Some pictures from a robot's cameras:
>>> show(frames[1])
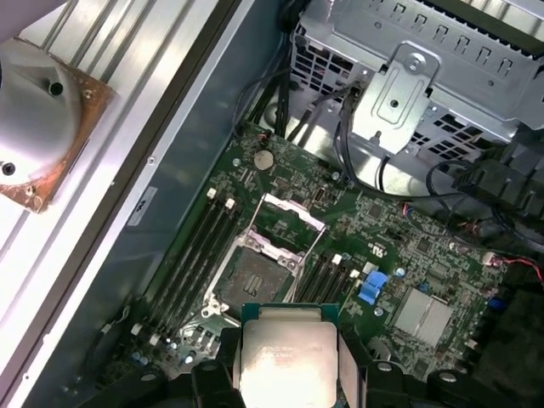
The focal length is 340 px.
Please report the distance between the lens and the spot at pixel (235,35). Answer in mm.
202 mm.
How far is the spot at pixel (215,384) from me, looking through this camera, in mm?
97 mm.
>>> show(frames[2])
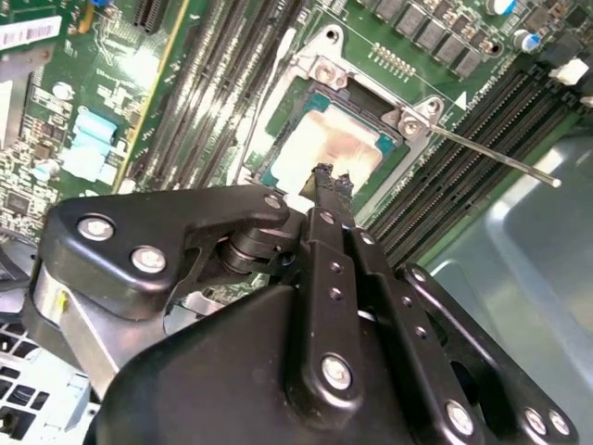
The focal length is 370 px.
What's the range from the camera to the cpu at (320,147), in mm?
171 mm.
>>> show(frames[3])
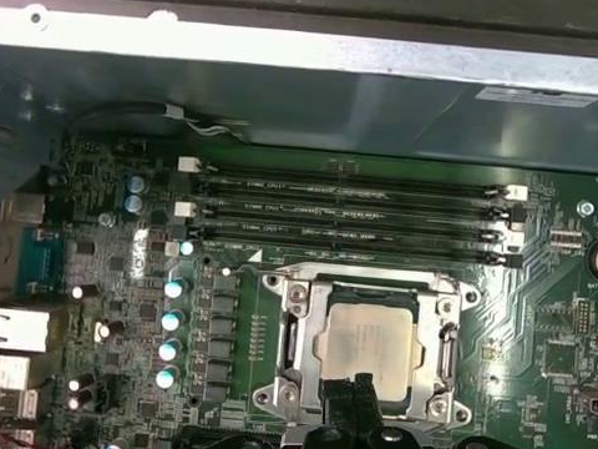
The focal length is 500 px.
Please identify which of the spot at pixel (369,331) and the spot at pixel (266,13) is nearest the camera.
The spot at pixel (266,13).
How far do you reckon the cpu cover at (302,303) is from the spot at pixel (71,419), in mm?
122 mm.
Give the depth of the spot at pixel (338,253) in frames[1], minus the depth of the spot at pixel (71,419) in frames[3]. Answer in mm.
94 mm.
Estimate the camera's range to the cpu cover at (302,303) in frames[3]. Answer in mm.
231 mm.
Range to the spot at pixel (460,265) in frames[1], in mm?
332 mm.
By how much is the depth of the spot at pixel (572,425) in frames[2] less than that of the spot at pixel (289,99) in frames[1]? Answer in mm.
282 mm.
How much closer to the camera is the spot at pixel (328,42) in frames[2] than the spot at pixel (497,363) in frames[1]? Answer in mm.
129 mm.
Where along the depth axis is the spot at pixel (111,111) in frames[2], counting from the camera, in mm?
173 mm.
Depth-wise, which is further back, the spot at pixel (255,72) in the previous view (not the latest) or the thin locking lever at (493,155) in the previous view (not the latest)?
The spot at pixel (255,72) in the previous view (not the latest).
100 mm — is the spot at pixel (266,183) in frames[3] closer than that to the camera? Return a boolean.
False
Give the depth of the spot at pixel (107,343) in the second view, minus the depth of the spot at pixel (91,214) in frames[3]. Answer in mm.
-176 mm.
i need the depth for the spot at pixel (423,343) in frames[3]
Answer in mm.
225 mm.
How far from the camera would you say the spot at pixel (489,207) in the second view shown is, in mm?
196 mm.
